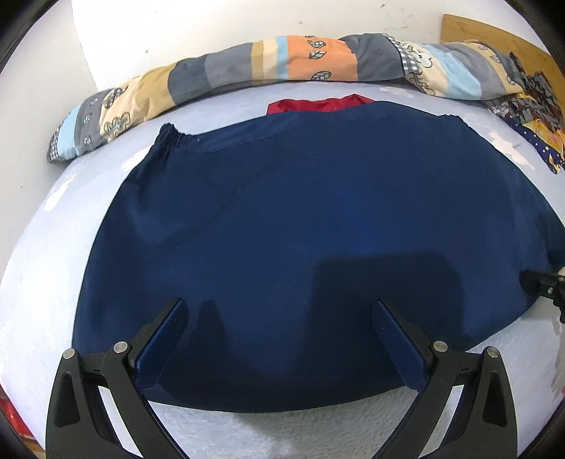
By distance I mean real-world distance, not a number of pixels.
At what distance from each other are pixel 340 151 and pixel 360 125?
0.216 feet

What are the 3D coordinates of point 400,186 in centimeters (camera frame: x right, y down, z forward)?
(10.1, -4.2, 16.0)

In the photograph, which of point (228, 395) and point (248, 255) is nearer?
point (228, 395)

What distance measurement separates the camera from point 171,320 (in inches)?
3.56

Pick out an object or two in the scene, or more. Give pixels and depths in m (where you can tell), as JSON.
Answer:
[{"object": "flat navy-blue elastic-waisted garment", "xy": [300, 226], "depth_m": 0.149}, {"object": "pale-blue bedsheet", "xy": [39, 268]}]

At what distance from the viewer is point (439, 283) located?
10.7cm

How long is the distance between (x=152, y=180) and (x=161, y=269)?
0.409ft

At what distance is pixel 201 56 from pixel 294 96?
0.982ft

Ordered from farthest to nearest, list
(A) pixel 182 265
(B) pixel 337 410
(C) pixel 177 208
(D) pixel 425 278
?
(C) pixel 177 208 > (A) pixel 182 265 > (D) pixel 425 278 > (B) pixel 337 410

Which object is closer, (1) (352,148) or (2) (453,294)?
(2) (453,294)

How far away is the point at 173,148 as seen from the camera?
244 mm

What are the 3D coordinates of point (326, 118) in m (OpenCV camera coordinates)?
(0.059, -0.151, 0.247)

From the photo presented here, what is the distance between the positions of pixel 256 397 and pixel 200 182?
185 mm

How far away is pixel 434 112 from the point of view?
0.31 metres

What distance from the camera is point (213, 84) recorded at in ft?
1.39

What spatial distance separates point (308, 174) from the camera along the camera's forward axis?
0.18 m

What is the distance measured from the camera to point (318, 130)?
0.23 metres

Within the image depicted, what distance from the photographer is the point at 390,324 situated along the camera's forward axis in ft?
0.28
